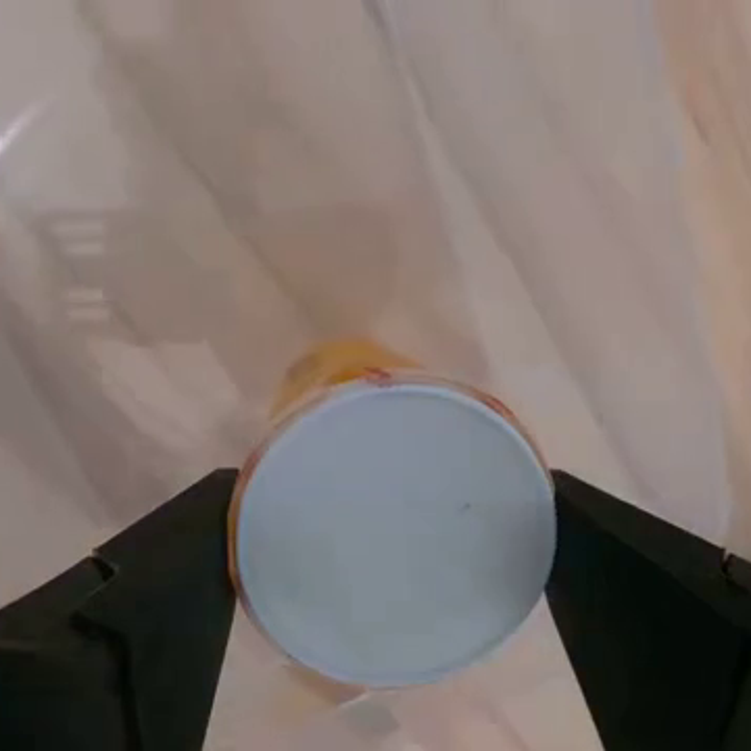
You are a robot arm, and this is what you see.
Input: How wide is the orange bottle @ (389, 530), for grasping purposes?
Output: 4.5 cm
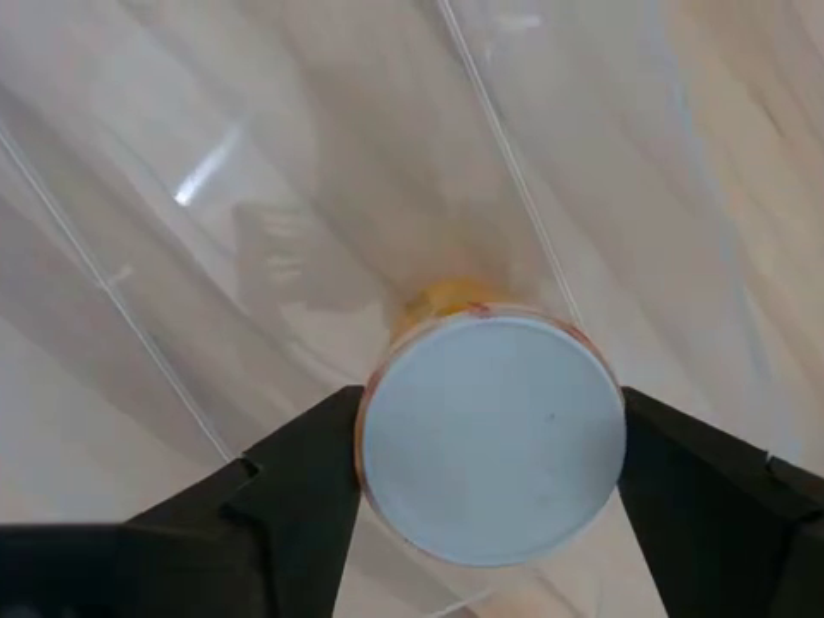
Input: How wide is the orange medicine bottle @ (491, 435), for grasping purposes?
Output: 4.5 cm
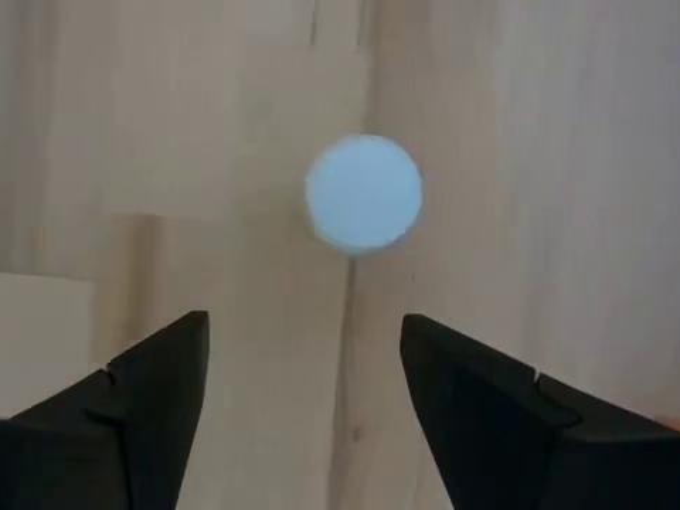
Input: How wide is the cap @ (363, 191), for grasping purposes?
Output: 2.7 cm
